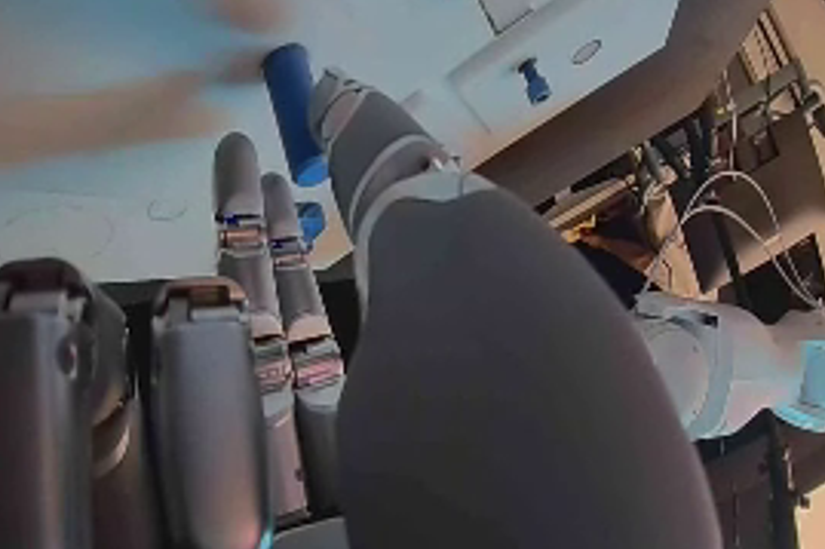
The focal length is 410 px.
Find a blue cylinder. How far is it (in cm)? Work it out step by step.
Location: (286, 72)
Edge pixels: (281, 46), (315, 183)
Span in the image = √((315 - 281)² + (183 - 46)²) = 141 px
Real span ≈ 4.3 cm
Distance = focal length · real span / span in the image = 410 · 4.3 / 141 = 12.5 cm
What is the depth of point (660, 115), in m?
0.496
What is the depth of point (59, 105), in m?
0.114
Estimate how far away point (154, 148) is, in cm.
16.1
